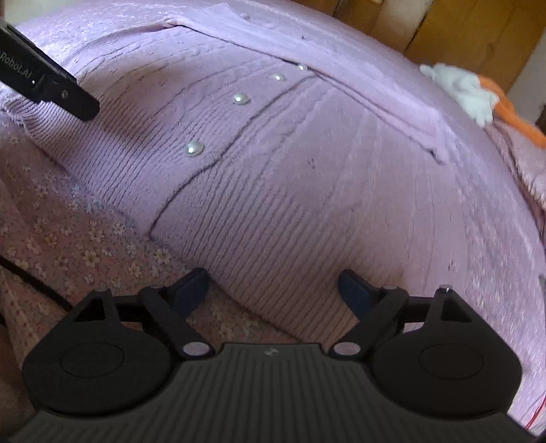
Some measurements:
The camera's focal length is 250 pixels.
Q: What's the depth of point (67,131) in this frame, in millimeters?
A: 129mm
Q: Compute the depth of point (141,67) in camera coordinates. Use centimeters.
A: 18.2cm
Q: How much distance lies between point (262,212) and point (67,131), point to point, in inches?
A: 5.9in
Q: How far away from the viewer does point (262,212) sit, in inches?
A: 5.7in
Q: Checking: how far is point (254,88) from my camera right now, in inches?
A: 8.2in
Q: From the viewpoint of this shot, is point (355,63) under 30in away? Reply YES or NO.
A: YES
